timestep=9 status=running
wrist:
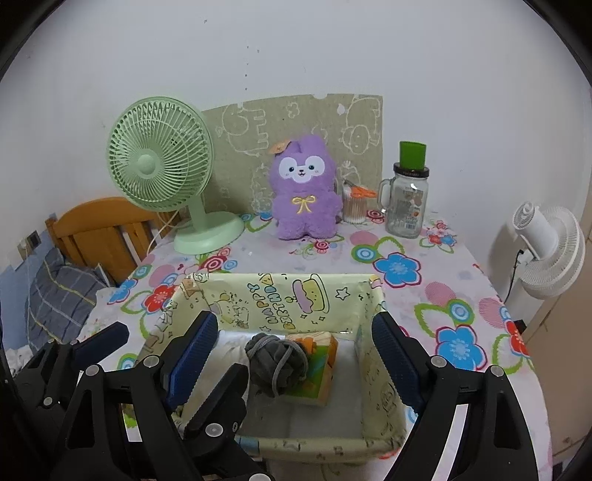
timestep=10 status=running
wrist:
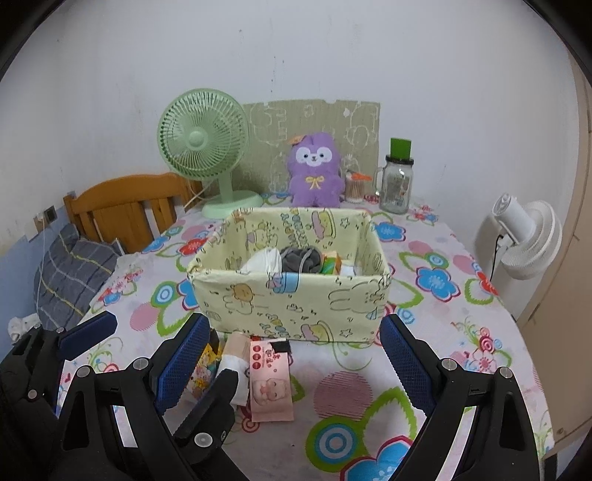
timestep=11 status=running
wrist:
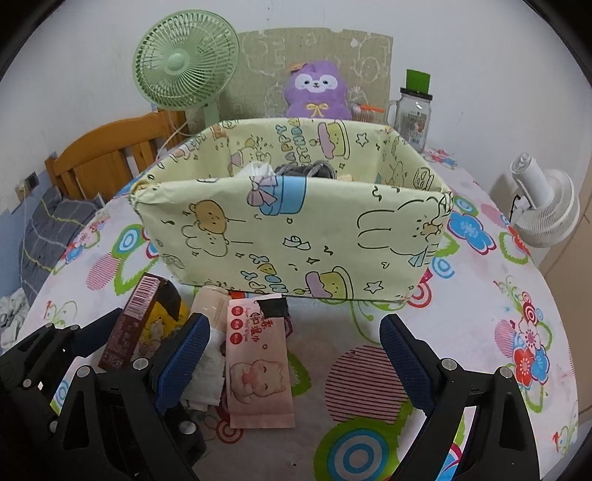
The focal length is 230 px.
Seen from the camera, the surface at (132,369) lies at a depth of 62 mm.
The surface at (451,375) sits 58 mm from the camera.
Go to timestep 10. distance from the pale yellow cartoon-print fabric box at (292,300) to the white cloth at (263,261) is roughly 79 mm
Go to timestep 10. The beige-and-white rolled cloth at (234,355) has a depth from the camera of 216 mm.
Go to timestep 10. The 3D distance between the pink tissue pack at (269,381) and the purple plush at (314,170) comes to 467 mm.
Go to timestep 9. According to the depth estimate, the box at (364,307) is 208 mm from the camera.
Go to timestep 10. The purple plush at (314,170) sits 523 mm from the camera.
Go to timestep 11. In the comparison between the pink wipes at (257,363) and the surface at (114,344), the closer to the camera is the surface at (114,344).
